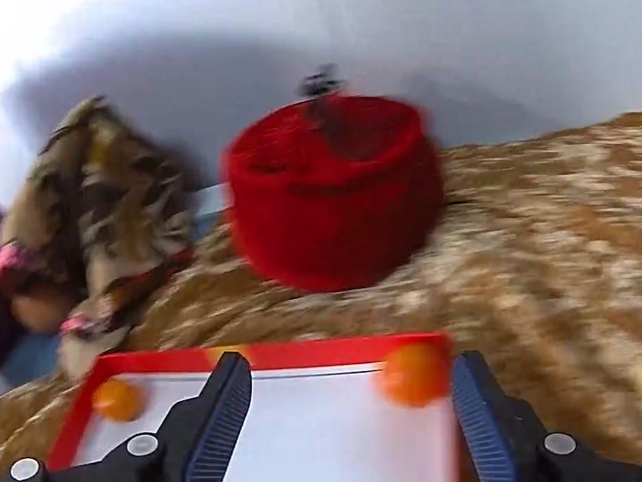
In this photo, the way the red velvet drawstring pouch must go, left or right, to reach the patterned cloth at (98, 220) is left.
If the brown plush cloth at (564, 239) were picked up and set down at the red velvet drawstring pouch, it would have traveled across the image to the left.
